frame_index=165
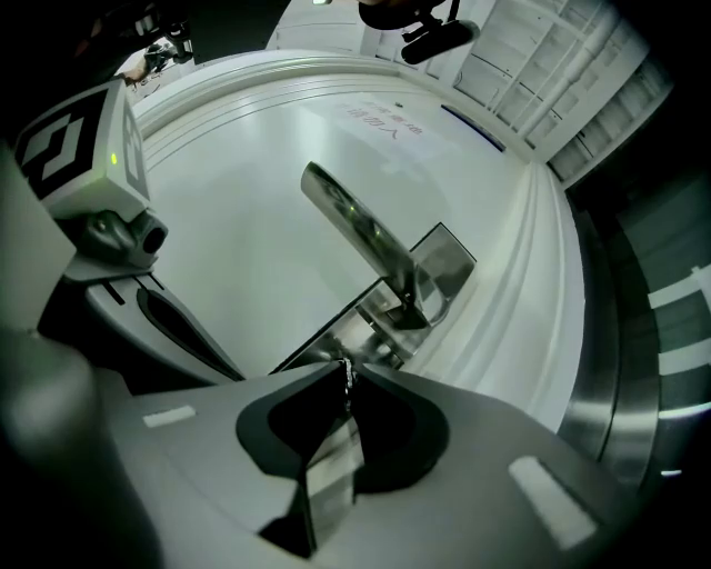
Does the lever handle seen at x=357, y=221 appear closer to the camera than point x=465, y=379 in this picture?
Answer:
Yes.
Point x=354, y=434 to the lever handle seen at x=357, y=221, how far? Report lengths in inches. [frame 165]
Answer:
6.2 in.
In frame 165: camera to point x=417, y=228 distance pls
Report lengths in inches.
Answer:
7.5 in.
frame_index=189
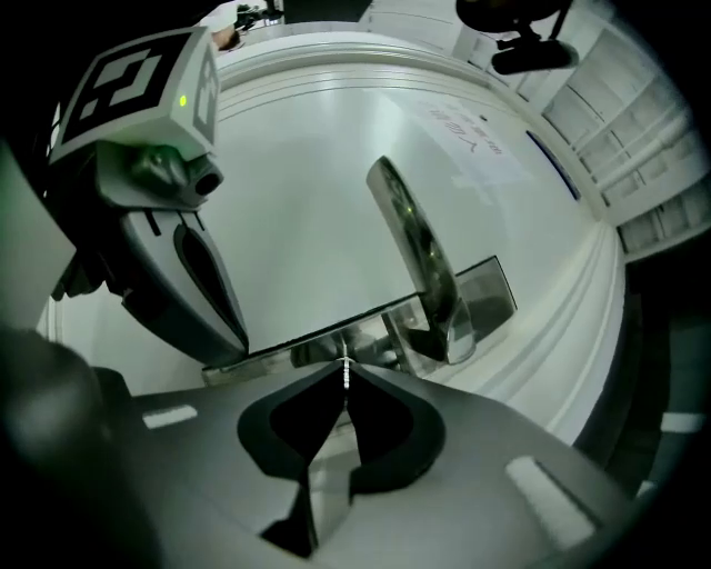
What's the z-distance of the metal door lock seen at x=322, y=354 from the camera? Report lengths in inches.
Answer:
5.3 in.
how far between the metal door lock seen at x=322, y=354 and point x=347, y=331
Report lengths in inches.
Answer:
1.1 in.
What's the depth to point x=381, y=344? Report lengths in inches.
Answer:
5.4 in.
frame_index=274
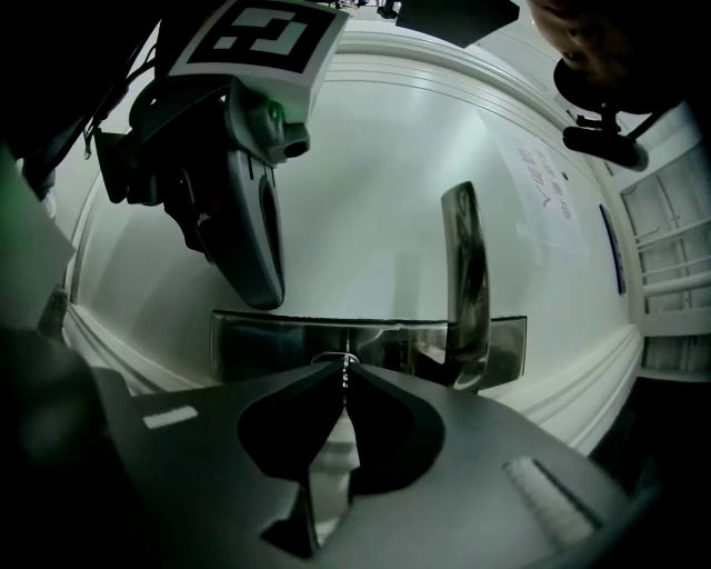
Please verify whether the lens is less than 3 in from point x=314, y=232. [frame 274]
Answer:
No.
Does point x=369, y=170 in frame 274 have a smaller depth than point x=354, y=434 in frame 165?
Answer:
No.
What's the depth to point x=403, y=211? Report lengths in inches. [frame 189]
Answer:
3.6 in.
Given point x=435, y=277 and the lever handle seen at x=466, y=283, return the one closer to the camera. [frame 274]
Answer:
The lever handle seen at x=466, y=283.
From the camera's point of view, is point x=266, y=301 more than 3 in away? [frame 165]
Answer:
Yes.
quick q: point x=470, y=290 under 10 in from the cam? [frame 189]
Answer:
Yes.
